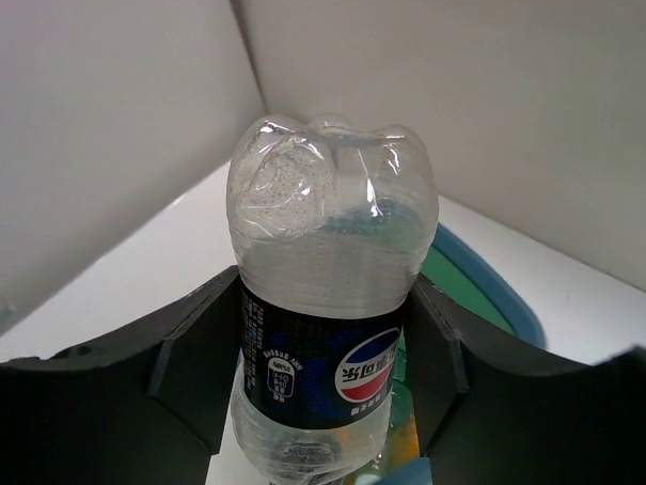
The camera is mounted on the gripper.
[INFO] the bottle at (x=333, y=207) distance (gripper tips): 4.1 centimeters.
